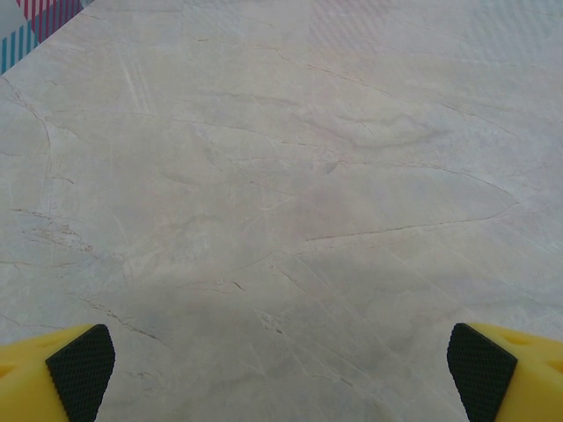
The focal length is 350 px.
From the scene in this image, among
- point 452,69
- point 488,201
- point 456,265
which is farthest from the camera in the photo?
point 452,69

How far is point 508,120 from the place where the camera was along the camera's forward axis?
0.740 feet

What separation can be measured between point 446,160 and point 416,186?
0.102 ft

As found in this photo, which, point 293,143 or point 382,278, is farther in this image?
point 293,143

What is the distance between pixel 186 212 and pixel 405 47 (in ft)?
0.749

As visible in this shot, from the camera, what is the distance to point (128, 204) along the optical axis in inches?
7.25

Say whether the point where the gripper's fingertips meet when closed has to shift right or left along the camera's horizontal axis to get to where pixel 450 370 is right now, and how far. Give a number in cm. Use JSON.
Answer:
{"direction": "right", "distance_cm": 4.6}

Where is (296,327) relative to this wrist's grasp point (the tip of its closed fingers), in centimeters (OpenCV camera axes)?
(0.8, 1.3, 5.3)

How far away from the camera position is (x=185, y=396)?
5.10 inches

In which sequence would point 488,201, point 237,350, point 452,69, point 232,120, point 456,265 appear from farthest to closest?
point 452,69 > point 232,120 > point 488,201 > point 456,265 > point 237,350

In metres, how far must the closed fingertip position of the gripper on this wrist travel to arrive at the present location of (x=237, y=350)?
0.054

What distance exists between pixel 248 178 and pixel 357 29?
198mm

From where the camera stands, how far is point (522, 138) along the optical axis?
0.215 metres

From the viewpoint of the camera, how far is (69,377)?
76 mm

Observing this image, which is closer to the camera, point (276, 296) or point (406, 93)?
point (276, 296)

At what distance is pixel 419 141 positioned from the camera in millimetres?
214

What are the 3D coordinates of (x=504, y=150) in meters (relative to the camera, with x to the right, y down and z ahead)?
(0.139, -0.037, 0.208)

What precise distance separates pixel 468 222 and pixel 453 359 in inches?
4.14

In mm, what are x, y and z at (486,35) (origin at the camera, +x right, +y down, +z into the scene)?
(180, -151, 292)

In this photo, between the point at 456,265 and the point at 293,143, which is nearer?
the point at 456,265

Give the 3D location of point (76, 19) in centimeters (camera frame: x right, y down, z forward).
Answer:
(-18.4, -17.6, 31.3)

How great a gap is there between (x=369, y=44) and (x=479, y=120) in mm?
114

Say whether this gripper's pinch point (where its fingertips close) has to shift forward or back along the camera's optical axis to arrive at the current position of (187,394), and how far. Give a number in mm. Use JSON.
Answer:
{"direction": "forward", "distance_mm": 37}

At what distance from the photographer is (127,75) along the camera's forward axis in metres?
0.259

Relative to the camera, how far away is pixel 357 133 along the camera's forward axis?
0.218m

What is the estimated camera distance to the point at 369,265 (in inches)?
6.38

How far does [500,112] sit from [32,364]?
0.275 meters
